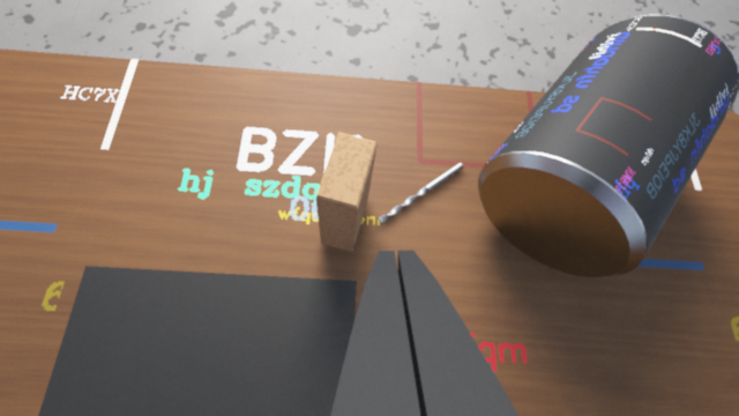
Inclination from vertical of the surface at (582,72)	37 degrees
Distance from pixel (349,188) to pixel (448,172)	85 millimetres
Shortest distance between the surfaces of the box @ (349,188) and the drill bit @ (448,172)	8 millimetres
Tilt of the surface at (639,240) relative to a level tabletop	61 degrees
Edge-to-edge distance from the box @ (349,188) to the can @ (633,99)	50 millimetres
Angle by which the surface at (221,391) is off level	0 degrees
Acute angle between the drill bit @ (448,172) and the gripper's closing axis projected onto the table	36 degrees
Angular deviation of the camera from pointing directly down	23 degrees
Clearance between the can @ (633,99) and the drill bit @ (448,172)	21 millimetres
